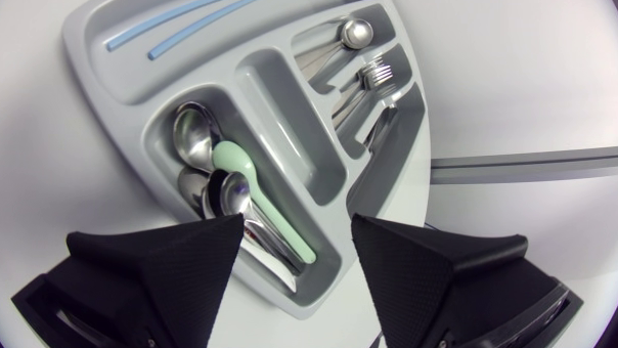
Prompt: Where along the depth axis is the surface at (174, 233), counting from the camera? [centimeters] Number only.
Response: 6.0

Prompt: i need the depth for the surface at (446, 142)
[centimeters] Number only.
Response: 71.8

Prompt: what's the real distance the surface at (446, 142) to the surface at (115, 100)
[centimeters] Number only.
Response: 86.8

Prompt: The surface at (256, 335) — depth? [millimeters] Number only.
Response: 177

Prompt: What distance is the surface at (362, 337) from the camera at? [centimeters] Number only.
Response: 31.3

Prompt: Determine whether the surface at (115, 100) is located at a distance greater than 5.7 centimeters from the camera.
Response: Yes

